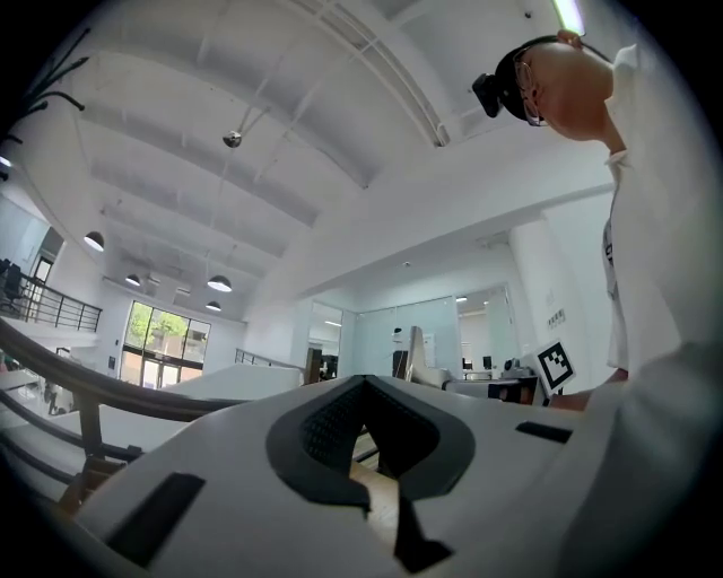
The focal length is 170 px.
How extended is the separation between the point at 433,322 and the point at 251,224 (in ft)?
14.802

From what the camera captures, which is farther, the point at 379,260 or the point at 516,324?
the point at 516,324

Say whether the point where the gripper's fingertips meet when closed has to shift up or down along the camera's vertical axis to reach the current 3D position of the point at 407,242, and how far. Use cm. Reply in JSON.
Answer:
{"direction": "up", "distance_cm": 51.2}

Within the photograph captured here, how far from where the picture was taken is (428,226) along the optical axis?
143.4 cm

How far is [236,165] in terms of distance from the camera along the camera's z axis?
2.168 meters

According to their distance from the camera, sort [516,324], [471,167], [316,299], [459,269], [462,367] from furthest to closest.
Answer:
[316,299] > [459,269] > [462,367] > [516,324] > [471,167]

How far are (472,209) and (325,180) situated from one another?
2.427m

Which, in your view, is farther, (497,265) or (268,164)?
(497,265)

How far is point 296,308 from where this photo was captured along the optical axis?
3.474 metres

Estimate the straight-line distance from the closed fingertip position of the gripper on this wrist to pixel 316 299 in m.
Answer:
3.961

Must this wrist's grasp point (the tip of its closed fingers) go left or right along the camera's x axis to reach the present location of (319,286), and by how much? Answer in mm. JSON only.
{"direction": "left", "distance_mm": 657}

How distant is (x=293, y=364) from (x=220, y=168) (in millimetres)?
3953

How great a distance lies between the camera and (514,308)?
90.69 inches

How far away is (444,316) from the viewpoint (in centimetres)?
312.5

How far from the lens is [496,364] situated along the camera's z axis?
275.6 cm

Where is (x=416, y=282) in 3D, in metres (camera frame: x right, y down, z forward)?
(1.198, -0.172, 3.688)

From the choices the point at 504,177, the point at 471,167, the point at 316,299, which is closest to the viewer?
the point at 504,177

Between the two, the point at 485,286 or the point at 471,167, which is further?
the point at 485,286

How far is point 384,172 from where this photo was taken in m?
2.207

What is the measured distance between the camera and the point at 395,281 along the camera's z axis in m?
4.052

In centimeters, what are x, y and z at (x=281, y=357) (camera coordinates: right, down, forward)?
(-175.2, 146.1, 339.0)

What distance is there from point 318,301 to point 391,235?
107.25 inches

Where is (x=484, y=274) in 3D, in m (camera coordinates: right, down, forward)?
(2.283, -0.294, 2.806)

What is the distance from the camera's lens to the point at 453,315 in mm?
3022

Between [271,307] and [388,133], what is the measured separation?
4.569m

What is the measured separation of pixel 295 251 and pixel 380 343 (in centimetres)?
287.9

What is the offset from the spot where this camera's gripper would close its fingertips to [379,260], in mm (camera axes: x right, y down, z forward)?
(167, -371, 1654)
